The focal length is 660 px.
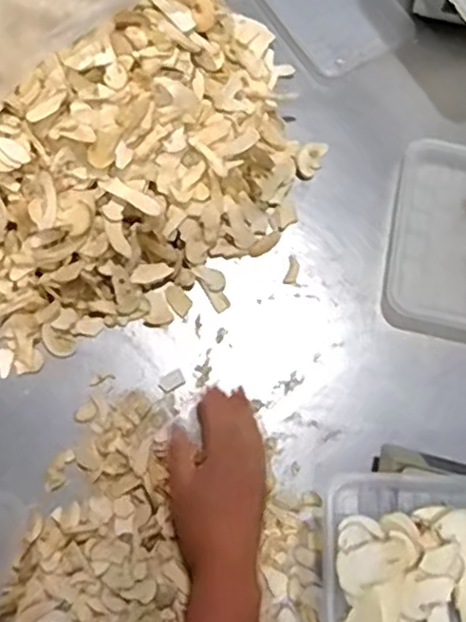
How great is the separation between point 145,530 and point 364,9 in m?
0.639

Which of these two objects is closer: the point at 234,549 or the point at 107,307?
the point at 234,549

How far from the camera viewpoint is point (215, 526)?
1.745 feet

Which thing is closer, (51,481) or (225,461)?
(225,461)

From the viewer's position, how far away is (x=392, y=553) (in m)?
0.493

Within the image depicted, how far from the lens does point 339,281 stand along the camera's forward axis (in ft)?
2.255

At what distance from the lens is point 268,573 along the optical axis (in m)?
0.597

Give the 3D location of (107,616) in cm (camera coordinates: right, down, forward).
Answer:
(-10.7, 26.0, 57.7)

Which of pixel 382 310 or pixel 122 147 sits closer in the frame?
pixel 122 147

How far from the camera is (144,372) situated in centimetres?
64.5

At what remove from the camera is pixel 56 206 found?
1.979ft

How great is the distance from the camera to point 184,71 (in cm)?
64.4

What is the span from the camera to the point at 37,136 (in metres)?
0.586

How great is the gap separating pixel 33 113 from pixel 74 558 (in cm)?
39.6

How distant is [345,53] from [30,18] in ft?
1.227

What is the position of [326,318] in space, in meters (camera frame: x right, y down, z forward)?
(0.096, 0.007, 0.675)

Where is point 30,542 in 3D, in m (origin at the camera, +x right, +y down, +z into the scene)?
(-0.179, 0.204, 0.591)

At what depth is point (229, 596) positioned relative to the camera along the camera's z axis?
1.664 ft

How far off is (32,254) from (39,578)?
0.289 metres

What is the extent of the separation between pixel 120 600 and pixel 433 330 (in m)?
0.390

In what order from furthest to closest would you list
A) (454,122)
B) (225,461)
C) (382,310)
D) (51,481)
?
(454,122) → (382,310) → (51,481) → (225,461)

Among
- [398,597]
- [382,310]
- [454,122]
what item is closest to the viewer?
[398,597]

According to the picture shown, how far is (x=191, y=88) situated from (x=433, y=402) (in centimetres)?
39.8
